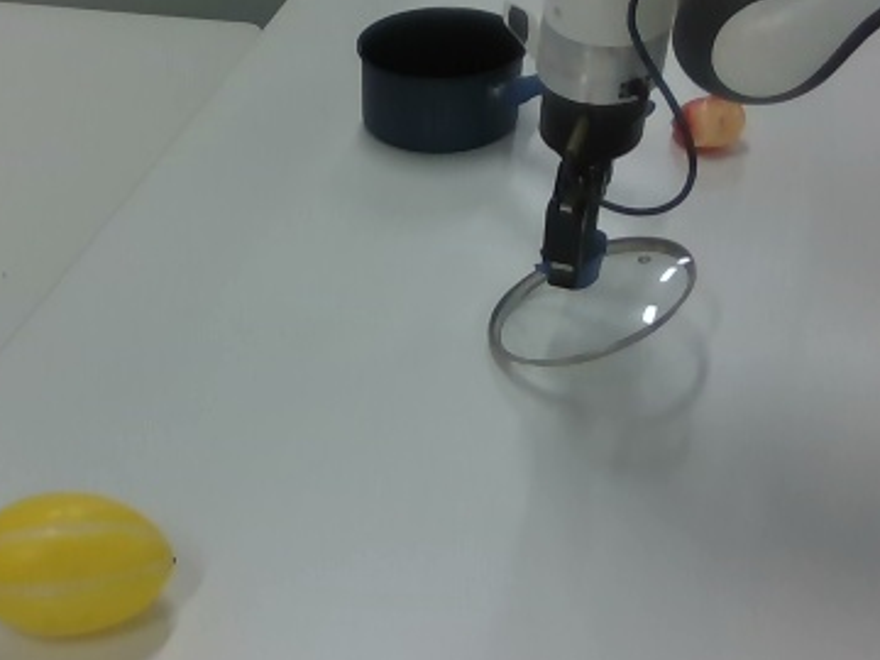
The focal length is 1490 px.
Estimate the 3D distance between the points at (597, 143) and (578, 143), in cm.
1.4
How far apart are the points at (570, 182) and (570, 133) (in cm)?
4.1
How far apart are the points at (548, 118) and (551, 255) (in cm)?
10.5
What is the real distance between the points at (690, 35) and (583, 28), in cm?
10.5
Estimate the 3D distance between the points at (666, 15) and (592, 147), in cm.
10.8
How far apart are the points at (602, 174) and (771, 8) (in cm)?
24.4
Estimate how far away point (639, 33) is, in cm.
99.3
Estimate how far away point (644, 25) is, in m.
0.990
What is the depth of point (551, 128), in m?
1.077
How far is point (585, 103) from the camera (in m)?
1.070
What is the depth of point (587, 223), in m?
1.116
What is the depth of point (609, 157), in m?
1.072
